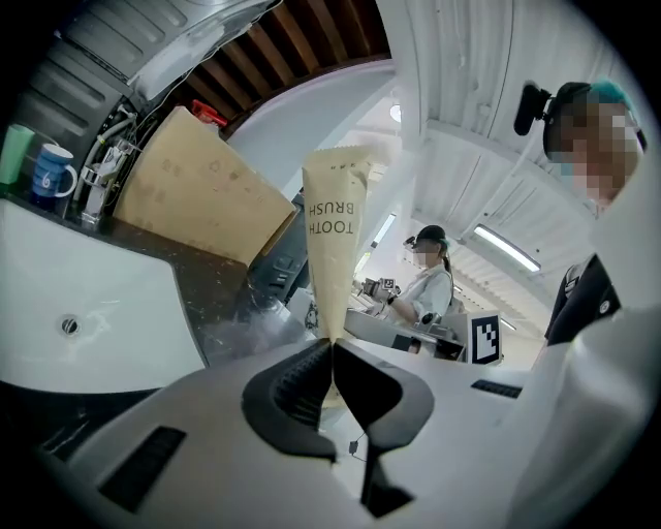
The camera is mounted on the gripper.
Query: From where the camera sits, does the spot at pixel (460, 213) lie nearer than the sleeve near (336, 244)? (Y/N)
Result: N.
